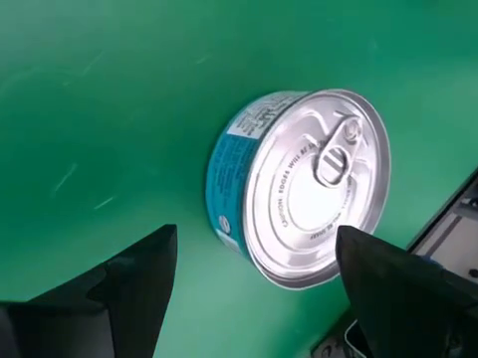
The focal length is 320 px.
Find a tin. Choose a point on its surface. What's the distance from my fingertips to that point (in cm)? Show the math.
Where the fingertips would meet: at (248, 238), depth ≈ 11.0 cm
Tin: at (298, 174), depth ≈ 13.2 cm
Forward = object depth - fingertip depth = 13.2 - 11.0 = 2.2 cm
Right of the fingertips ≈ 2.3 cm
Down from the fingertips ≈ -2.2 cm
Total distance = √(forward² + right² + down²) = √(2.2² + 2.3² + (-2.2)²) = 3.9 cm
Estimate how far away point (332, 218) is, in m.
0.15
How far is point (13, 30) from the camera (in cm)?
9.3
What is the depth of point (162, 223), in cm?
13.5
